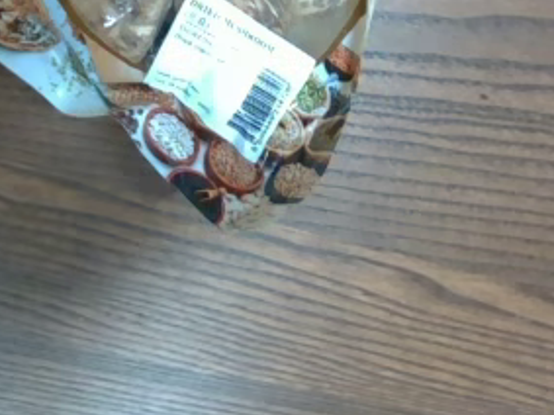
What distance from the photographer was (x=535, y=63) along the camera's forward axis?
283 mm

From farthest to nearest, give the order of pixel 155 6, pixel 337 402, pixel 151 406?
1. pixel 337 402
2. pixel 151 406
3. pixel 155 6

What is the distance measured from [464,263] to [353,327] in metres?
0.058

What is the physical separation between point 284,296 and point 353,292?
0.103 feet

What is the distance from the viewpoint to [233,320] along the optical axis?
281 mm

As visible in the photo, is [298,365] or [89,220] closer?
[89,220]

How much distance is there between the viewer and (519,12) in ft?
0.905

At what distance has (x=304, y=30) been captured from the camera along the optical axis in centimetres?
21.6

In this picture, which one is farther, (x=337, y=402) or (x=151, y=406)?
(x=337, y=402)

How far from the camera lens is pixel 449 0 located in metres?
0.268

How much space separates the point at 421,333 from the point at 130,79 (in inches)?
7.14

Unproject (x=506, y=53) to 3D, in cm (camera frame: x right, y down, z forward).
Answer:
(9.5, -6.4, 27.9)

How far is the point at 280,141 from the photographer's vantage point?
220mm

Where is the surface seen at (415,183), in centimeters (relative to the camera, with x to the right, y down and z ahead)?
(5.9, -1.0, 28.4)

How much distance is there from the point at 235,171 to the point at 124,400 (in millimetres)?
128

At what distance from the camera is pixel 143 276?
0.875 ft

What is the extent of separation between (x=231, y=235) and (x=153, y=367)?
0.226 ft

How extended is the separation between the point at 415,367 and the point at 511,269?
6.3cm

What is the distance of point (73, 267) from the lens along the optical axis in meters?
0.259

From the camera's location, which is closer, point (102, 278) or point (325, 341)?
point (102, 278)

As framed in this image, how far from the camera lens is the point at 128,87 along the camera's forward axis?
20.7 cm

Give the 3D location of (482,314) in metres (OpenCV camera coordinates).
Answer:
(0.095, 0.050, 0.308)

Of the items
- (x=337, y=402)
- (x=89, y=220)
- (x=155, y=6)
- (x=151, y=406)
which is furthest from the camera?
(x=337, y=402)
